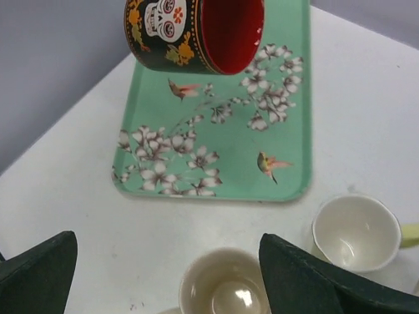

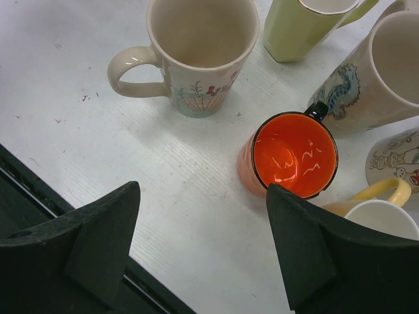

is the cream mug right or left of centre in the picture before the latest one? right
